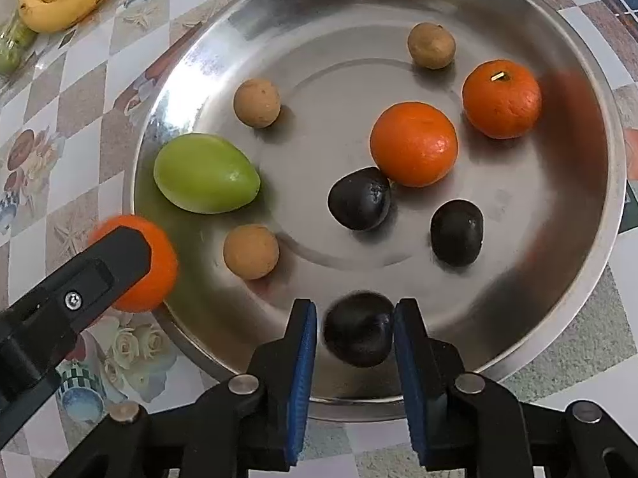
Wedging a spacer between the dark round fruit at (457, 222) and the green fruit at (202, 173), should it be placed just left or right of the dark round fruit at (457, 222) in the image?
left
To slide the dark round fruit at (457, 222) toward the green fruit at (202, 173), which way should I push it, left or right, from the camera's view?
left
